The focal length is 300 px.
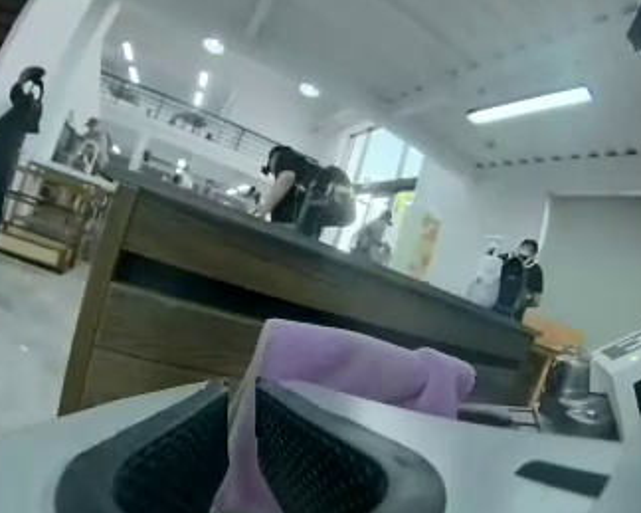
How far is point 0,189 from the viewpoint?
27.56 inches

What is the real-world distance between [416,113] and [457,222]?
184.5cm

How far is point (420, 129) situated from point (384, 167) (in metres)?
0.96

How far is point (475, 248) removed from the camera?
4.38m

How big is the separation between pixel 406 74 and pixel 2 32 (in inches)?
198.53

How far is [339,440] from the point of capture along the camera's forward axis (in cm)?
7.6

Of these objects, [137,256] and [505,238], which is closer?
[137,256]

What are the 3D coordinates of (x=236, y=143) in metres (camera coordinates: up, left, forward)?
(1.491, 1.056, 3.651)

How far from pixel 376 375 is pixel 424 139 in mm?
4331

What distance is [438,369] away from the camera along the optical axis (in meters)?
0.16

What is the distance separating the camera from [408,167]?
458.7 centimetres

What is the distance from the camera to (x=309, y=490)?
3.09 inches

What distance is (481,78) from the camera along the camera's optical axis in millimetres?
2544

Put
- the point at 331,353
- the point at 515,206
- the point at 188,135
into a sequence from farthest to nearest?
the point at 515,206 → the point at 188,135 → the point at 331,353

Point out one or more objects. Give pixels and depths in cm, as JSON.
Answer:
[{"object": "cabinet", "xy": [184, 319], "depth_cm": 25.2}, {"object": "cloth", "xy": [351, 373], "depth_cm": 15.1}]

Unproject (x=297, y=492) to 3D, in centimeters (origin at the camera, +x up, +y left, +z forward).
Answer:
(-7.2, 0.3, 8.1)

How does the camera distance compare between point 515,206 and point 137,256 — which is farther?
point 515,206

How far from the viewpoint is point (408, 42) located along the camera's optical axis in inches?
96.41
